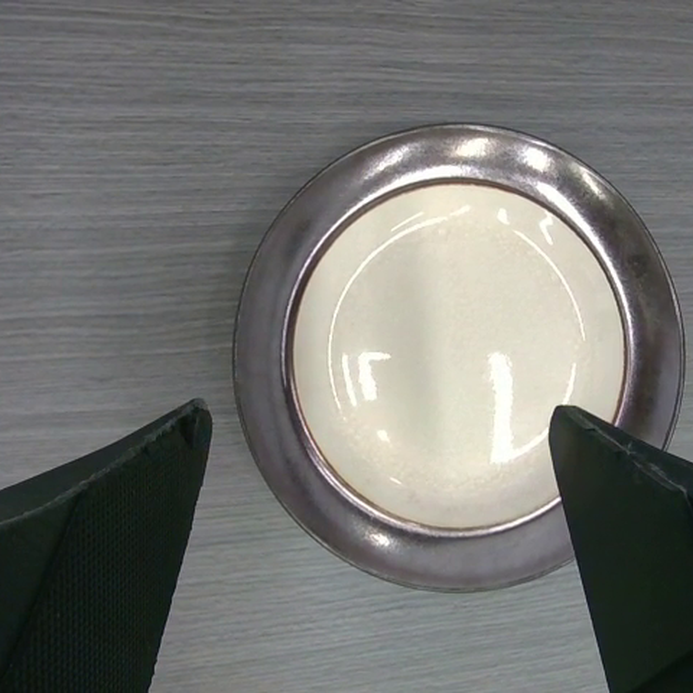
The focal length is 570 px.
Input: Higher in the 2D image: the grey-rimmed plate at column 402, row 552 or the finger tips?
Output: The finger tips
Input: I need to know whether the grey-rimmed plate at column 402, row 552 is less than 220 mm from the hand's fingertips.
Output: Yep
